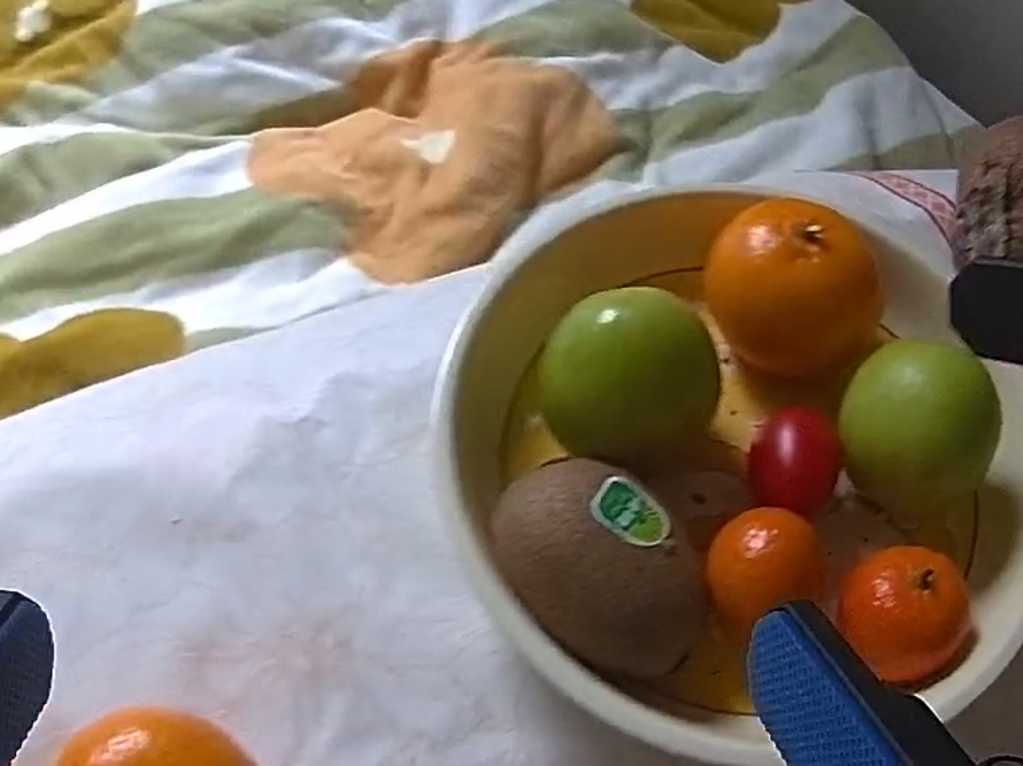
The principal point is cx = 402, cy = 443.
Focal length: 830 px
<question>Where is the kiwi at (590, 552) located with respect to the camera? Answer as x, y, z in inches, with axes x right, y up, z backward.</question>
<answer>(1.8, -1.8, -7.5)</answer>
